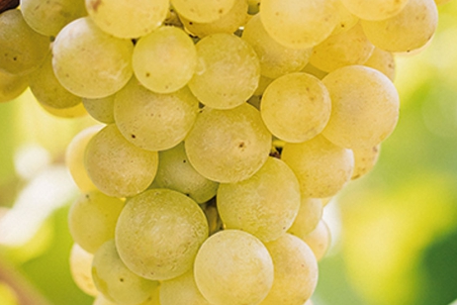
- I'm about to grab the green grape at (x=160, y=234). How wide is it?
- 1.5 centimetres
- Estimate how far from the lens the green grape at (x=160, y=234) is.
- 18.2 centimetres
